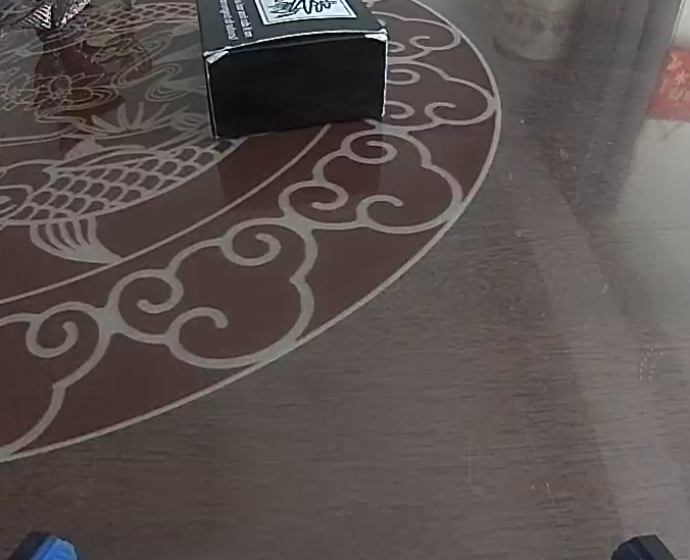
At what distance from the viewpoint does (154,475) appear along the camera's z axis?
12.0cm

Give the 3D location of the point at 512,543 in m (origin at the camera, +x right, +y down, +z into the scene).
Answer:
(0.033, 0.050, 0.111)

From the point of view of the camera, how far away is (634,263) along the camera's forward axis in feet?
0.54

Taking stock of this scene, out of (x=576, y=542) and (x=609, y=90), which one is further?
(x=609, y=90)

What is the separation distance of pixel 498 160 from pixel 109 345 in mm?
128

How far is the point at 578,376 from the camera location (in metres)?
0.14

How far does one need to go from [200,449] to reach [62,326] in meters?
0.05

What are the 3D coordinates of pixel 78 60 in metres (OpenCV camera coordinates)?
(-0.118, -0.101, 0.252)

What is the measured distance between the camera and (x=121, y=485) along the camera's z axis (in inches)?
4.66

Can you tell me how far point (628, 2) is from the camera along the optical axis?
1.030ft

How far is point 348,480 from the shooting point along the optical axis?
0.12 meters

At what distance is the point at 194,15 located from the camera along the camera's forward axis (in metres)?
0.28

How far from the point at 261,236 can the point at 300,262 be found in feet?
0.05

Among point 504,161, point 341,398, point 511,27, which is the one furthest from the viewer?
point 511,27

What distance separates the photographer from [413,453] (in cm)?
12.4

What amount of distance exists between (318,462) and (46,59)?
235mm

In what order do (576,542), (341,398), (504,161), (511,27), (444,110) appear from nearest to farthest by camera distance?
(576,542), (341,398), (504,161), (444,110), (511,27)

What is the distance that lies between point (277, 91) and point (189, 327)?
0.09 m

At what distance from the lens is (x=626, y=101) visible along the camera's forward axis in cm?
22.8

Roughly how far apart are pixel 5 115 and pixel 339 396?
0.19m

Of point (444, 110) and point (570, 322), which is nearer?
point (570, 322)

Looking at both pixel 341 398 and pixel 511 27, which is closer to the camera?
pixel 341 398

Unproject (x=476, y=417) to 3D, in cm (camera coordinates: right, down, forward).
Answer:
(2.8, 2.9, 13.0)
